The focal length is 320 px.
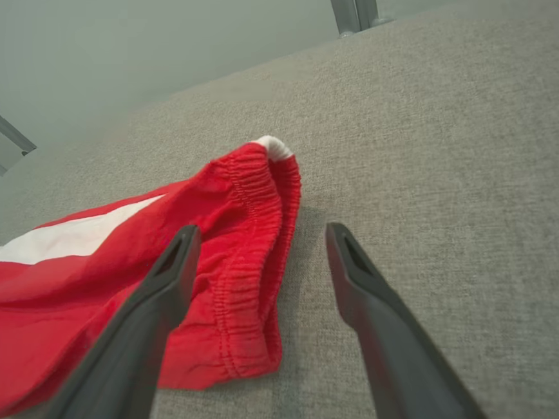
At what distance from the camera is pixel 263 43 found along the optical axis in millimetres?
559

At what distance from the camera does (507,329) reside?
0.116m

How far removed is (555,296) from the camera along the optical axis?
0.117 metres

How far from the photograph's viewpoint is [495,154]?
155 millimetres

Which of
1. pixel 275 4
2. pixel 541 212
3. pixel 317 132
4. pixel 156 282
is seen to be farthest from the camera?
pixel 275 4

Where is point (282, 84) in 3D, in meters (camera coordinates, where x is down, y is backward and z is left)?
(-0.102, -0.259, -0.002)

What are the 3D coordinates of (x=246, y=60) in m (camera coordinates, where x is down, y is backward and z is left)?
(-0.279, -0.587, 0.062)

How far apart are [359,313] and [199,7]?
58.6 centimetres

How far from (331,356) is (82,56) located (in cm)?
72.4

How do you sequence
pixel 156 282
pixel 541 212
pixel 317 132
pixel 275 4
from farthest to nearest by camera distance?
1. pixel 275 4
2. pixel 317 132
3. pixel 541 212
4. pixel 156 282

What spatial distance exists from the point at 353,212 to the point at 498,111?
91 millimetres

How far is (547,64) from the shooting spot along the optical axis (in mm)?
178

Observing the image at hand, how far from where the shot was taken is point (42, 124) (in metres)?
0.742

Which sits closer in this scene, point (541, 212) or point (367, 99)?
point (541, 212)

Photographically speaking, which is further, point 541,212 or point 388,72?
point 388,72

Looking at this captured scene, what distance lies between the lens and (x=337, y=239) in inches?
3.88

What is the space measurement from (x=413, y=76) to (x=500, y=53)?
49 mm

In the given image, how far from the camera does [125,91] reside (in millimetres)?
657

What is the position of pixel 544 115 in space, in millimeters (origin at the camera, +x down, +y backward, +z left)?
(-45, -158, -127)

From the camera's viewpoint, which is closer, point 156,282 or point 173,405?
point 156,282

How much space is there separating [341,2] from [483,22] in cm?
33.4

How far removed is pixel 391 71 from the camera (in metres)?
0.219

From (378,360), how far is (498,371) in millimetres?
71
